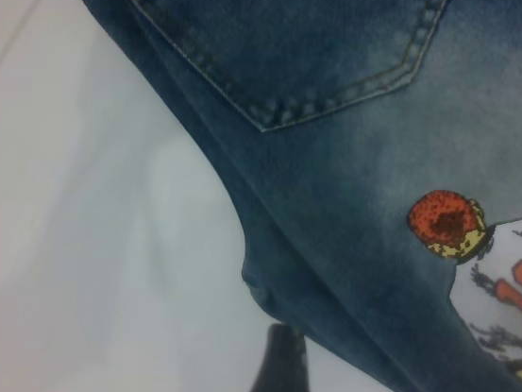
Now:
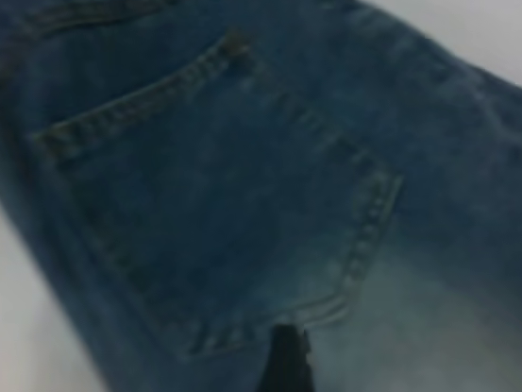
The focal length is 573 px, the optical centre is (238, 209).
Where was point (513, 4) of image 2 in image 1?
out of view
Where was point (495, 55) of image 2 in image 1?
out of view
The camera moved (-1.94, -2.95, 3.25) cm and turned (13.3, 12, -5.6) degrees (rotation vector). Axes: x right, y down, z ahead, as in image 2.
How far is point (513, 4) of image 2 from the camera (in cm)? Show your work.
Match in image 1: out of view, so can't triangulate
Depth ≈ 33.2 cm
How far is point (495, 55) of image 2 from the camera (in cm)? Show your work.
Match in image 1: out of view, so can't triangulate
Depth ≈ 31.7 cm
